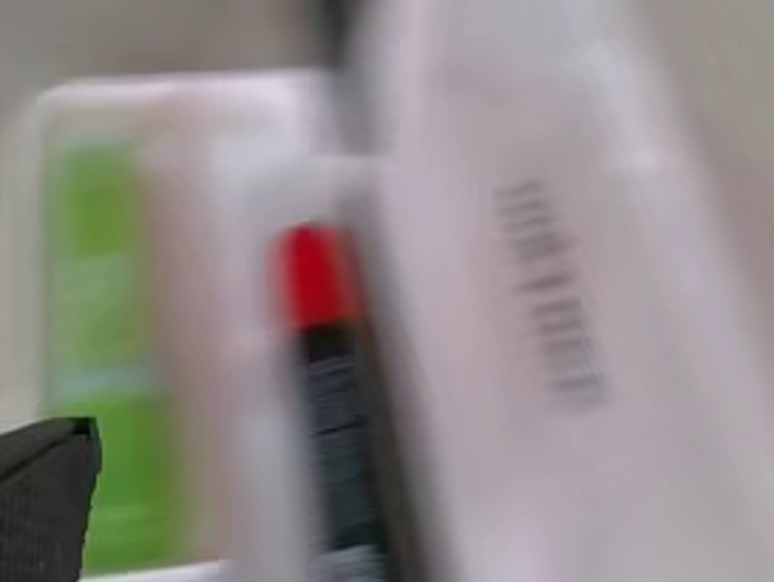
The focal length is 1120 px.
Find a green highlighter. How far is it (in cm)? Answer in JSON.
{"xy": [100, 373], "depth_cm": 25.5}
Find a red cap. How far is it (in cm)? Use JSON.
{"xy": [316, 271], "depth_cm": 25.8}
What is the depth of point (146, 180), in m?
0.282
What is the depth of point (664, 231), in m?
0.178
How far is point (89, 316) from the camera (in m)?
0.263
